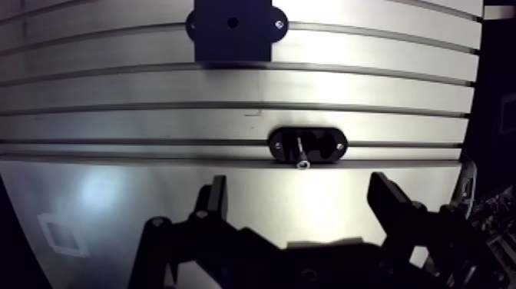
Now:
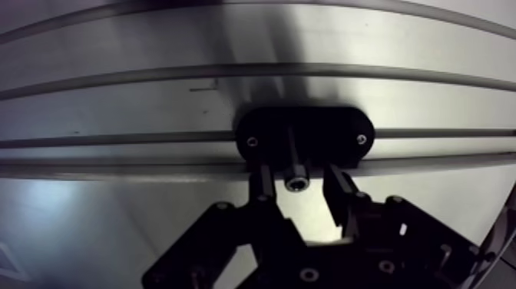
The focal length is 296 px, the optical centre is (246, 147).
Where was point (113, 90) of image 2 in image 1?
[198, 112]
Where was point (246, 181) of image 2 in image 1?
[273, 170]
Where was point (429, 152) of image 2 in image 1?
[387, 157]
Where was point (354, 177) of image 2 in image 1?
[336, 169]
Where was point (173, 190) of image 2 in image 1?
[229, 174]
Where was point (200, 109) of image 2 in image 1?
[249, 126]
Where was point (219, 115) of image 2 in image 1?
[260, 130]
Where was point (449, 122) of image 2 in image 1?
[399, 137]
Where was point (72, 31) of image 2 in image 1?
[175, 74]
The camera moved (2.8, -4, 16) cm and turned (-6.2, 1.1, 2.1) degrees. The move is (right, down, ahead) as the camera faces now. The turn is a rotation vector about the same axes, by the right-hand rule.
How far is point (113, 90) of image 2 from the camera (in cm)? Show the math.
In image 1: (198, 112)
Lens distortion: too large to triangulate
Estimated depth: about 19.8 cm
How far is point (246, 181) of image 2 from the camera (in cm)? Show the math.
In image 1: (273, 170)
Lens distortion: small
Corrected for the turn = (273, 170) rotated by (6.2, -1.1, -2.1) degrees = (267, 137)
Disparity in y = 137 - 181 = -44 px
Pixels from centre = 137 - 147 = -10 px
Depth = (focal length * move down - pixels from centre * move ahead) / disparity = (296 * (-4) - (-10) * 16) / (-44) = (-1184 - (-160)) / (-44) = -1024 / (-44) = 23.3 cm
